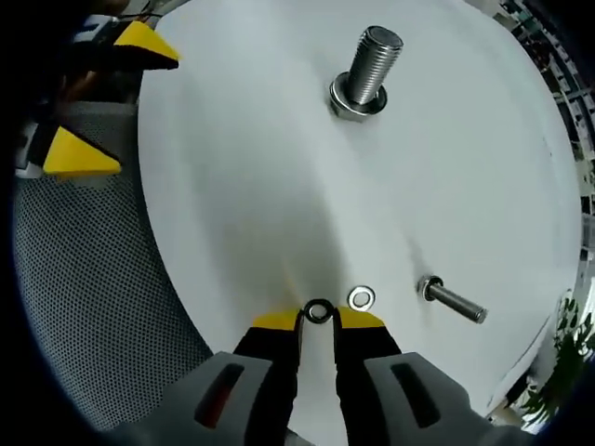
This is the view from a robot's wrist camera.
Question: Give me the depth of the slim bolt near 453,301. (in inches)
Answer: I'd estimate 3.4 inches.

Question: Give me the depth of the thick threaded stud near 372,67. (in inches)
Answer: Roughly 2.7 inches from the viewpoint.

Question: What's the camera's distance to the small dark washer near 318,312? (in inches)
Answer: The camera is 4.9 inches from the small dark washer near 318,312.

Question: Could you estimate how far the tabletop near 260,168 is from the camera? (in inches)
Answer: About 4.7 inches from the camera.

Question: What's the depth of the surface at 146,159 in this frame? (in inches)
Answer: About 4.6 inches from the camera.

